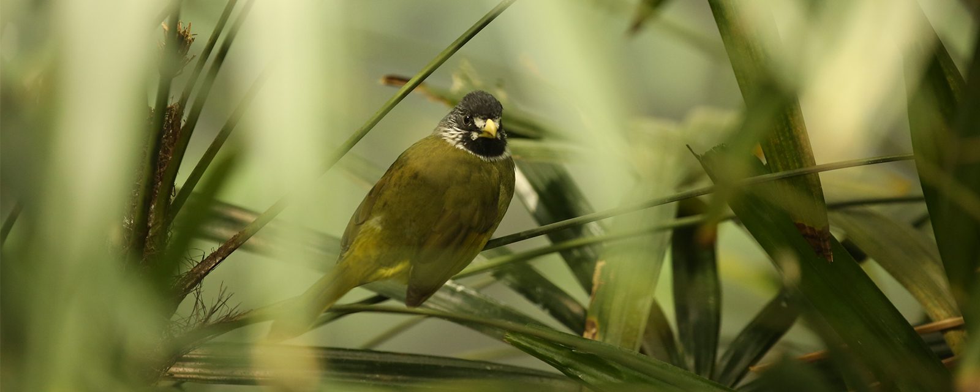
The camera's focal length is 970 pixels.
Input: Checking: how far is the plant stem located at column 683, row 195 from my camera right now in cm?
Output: 55.2
